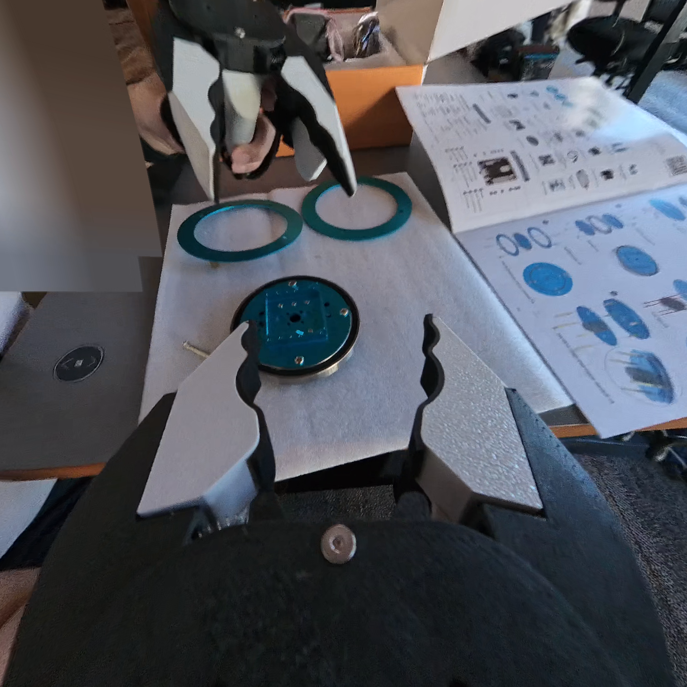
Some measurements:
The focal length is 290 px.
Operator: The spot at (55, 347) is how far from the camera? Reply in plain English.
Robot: Approximately 0.229 meters.
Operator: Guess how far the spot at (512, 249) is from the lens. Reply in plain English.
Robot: I'd estimate 0.273 meters.
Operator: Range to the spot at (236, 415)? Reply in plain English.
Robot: Roughly 0.080 meters.
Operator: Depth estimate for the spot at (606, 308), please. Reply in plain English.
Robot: The depth is 0.231 meters.
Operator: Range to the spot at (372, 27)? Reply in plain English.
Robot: I'd say 0.406 meters.
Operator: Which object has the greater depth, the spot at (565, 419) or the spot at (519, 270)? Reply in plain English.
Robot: The spot at (519, 270), I'd say.
